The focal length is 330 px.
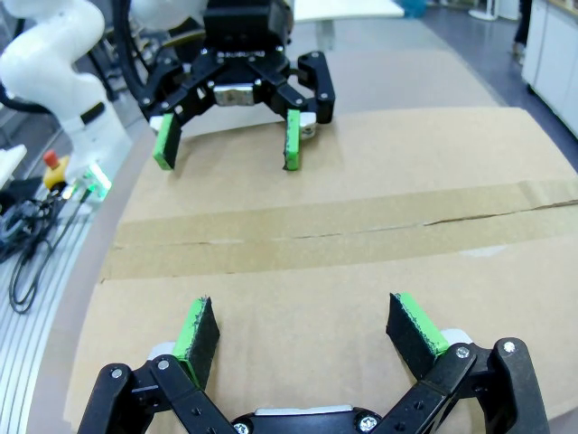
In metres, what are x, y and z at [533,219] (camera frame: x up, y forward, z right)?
(0.003, 0.162, 0.148)

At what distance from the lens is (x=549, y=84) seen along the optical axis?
69.35 inches

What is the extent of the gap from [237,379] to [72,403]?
91 mm

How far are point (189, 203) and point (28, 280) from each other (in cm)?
58.6

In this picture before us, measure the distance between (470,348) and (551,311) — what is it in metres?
0.082

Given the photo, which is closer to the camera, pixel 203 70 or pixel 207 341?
pixel 207 341

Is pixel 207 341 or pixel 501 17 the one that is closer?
pixel 207 341

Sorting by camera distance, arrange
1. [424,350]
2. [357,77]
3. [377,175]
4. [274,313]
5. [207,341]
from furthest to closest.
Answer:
[357,77], [377,175], [274,313], [207,341], [424,350]

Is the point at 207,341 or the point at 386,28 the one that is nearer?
the point at 207,341

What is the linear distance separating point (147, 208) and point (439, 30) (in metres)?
3.838

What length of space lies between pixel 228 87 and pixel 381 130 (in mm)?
120

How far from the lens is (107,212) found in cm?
39.0

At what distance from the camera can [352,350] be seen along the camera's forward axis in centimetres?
13.1

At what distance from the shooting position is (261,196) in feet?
0.679

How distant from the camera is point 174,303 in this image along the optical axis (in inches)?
6.37

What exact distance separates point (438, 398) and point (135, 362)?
133mm

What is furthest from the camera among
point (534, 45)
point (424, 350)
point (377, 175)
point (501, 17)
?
point (501, 17)

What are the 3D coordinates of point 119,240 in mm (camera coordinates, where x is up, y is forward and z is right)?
(-11, 198, -112)

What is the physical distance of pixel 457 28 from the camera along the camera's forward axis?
297.2 centimetres

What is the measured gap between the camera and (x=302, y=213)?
0.193 meters

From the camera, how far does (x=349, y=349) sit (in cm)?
13.1

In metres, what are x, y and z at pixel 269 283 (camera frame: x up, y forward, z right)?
(-0.030, 0.164, -0.010)

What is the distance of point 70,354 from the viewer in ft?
0.867
